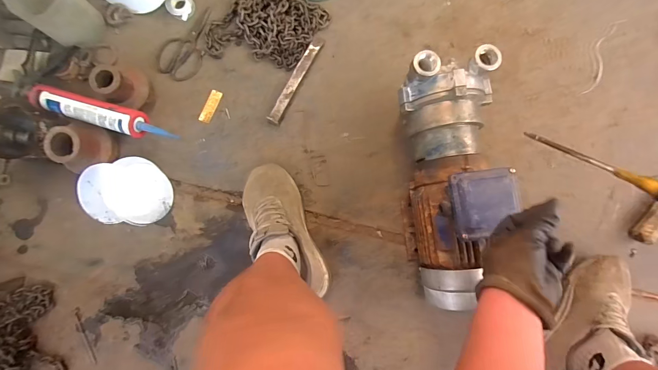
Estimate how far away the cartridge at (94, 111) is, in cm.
67.6
